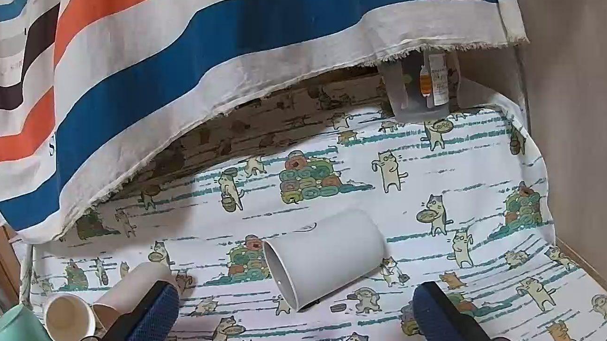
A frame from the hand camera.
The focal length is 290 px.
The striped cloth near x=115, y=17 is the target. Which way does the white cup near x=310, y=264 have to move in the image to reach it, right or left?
Left.

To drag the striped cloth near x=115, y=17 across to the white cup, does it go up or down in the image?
Down.

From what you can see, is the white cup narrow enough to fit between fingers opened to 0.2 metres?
Yes.

